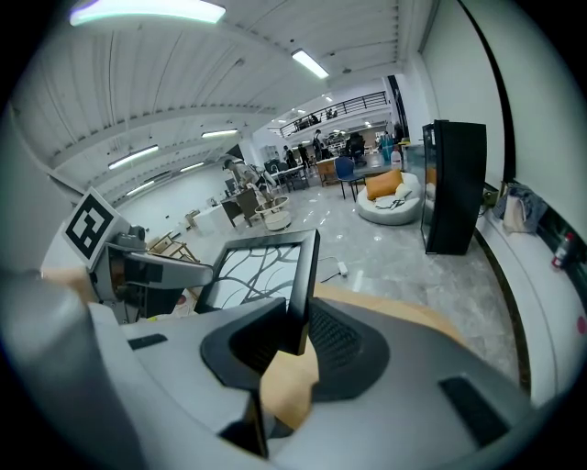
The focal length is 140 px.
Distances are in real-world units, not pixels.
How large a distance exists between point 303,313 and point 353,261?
1.252 m

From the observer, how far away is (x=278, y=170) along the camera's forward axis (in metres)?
4.851

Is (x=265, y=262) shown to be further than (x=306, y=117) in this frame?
No

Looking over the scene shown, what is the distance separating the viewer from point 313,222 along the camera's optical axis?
2181 mm

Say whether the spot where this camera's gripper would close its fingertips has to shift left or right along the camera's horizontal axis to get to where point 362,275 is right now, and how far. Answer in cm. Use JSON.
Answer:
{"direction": "right", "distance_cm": 55.7}

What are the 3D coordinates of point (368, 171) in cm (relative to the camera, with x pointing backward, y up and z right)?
(-319.7, 156.4, 188.8)

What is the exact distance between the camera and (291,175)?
15.510 feet

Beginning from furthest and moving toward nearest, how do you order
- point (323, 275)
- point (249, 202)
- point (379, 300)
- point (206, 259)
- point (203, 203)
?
point (203, 203) → point (249, 202) → point (206, 259) → point (323, 275) → point (379, 300)

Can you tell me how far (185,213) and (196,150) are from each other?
8.759ft

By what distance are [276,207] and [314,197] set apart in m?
1.594

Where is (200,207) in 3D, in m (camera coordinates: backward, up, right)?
(-5.374, 1.029, -4.254)

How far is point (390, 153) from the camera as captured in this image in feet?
12.021

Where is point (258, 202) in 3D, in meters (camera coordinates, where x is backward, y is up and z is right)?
(-2.993, 0.642, -0.847)

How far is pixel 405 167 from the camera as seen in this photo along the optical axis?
2085mm

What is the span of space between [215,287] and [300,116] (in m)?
6.521

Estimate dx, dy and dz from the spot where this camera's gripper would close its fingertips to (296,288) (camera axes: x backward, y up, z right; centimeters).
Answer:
(-0.4, 0.5, 0.8)

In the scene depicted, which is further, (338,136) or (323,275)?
(338,136)

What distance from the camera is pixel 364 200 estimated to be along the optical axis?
5.821 feet

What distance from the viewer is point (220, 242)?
2.822 metres

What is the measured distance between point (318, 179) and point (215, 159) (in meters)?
4.524

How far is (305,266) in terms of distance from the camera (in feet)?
0.420

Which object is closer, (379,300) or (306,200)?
(379,300)

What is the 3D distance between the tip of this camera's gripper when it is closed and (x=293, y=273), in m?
0.022

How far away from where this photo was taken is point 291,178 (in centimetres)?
476.4

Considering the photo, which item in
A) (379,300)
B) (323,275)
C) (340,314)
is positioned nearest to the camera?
(340,314)

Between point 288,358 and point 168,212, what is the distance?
6.866 meters

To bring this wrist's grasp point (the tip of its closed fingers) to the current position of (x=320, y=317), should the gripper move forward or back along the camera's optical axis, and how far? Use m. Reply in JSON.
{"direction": "back", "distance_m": 0.022}
